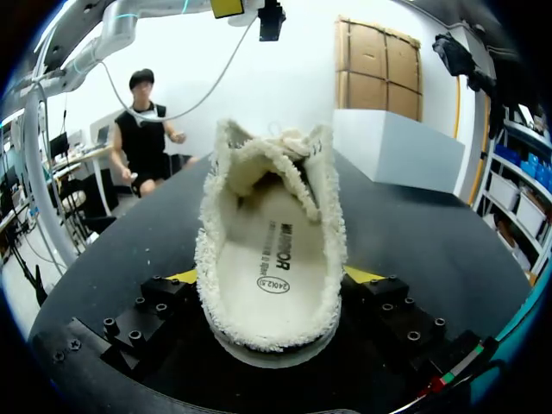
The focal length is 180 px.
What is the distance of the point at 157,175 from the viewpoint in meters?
1.118

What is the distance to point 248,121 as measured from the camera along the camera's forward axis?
1400 mm

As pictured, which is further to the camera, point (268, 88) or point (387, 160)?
point (268, 88)

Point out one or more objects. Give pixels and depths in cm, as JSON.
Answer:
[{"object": "cream insole", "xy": [272, 259], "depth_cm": 10.4}]

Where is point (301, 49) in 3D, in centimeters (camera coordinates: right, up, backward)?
(20.2, 125.1, -107.1)

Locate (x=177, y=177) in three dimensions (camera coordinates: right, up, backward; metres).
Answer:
(-0.184, 0.051, -0.303)

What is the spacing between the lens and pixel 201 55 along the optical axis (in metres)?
1.094

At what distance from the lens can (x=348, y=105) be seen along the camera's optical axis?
3.834ft

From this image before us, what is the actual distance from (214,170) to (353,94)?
57.37 inches

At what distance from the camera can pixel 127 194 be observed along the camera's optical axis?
1.750 metres

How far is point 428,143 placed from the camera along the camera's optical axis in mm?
268

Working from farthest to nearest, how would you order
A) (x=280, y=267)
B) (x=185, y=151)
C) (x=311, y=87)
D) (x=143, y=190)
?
(x=185, y=151) > (x=311, y=87) > (x=143, y=190) > (x=280, y=267)

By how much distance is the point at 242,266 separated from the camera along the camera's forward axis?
9.5 centimetres

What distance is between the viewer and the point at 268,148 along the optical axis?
4.32 inches

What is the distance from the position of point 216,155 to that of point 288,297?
0.083 metres

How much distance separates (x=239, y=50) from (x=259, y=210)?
1.614m

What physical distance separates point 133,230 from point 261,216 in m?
0.153

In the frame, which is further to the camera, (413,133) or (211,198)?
(413,133)
